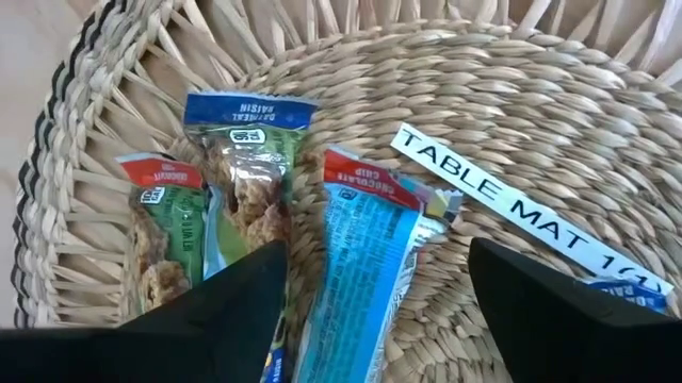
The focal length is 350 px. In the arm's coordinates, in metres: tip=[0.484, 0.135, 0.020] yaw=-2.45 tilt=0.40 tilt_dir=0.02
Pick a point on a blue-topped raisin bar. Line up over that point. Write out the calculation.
Blue-topped raisin bar: pixel (247, 160)
Going straight down, the gripper lands at: (381, 251)
Offset right in the image ≈ -0.042 m
Offset up in the image ≈ 0.028 m
Image right, in the arm's axes = (cos(yaw), sin(yaw)) = (cos(-2.45), sin(-2.45)) = (-0.770, -0.638)
Image up, in the arm's axes = (-sin(yaw), cos(yaw)) = (0.638, -0.770)
Move = offset right × image right + offset up × image up = -0.042 × (-0.770, -0.638) + 0.028 × (0.638, -0.770) = (0.050, 0.005) m
Goal = tip + move = (0.484, 0.135) + (0.050, 0.005) = (0.534, 0.140) m
Length of the move = √(0.050² + 0.005²) = 0.050 m
Lined up before the move (within 0.02 m)? 0.050 ≥ 0.02, so no
